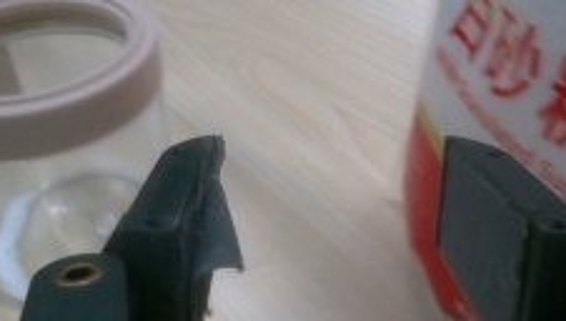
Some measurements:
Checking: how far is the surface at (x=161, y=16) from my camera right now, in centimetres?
38.3 cm.
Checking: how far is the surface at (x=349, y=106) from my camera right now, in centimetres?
30.2 cm.
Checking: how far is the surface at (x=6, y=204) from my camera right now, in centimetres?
16.8 cm.
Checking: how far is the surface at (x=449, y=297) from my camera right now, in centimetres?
19.3 cm.
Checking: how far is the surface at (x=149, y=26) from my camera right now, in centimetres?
17.7 cm.
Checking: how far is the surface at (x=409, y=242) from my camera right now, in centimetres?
22.6 cm.
